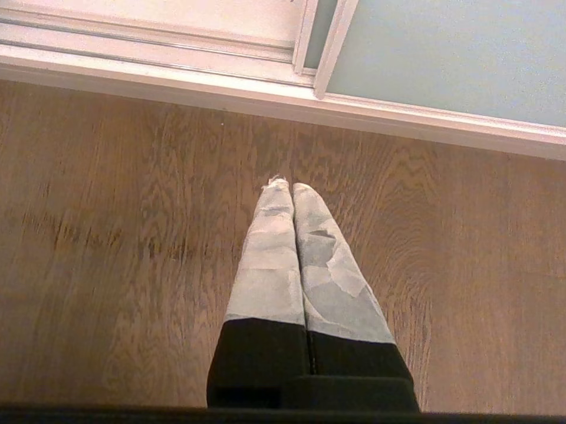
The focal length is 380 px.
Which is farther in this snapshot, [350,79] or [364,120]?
[364,120]

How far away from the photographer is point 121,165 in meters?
0.660

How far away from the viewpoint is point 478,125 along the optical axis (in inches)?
26.08

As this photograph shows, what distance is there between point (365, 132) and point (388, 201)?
13.6cm

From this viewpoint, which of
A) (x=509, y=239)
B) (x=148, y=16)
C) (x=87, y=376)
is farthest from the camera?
(x=509, y=239)

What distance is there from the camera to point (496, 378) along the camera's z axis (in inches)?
25.32

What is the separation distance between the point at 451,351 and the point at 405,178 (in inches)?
11.92

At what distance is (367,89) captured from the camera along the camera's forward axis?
2.024 ft

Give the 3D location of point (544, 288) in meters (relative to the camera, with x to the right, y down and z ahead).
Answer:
(0.451, 0.132, 0.687)

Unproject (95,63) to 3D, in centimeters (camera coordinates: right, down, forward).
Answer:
(-32.0, -25.5, 62.6)

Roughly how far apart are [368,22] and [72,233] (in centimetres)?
56.0

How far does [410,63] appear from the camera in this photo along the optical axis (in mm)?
548

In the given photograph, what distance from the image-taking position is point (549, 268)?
2.281 feet

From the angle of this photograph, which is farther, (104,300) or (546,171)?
(546,171)

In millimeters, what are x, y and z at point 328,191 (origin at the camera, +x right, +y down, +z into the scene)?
(80, -36, 685)

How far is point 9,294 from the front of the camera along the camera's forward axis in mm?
593

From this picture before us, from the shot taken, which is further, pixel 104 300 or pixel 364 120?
pixel 364 120

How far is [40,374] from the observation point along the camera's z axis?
57.3 centimetres

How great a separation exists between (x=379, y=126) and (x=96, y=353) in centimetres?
62.0

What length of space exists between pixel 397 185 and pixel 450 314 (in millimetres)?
238

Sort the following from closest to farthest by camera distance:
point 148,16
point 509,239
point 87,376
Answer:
point 87,376 < point 148,16 < point 509,239

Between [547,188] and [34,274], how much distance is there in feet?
3.022

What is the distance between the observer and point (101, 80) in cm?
65.9
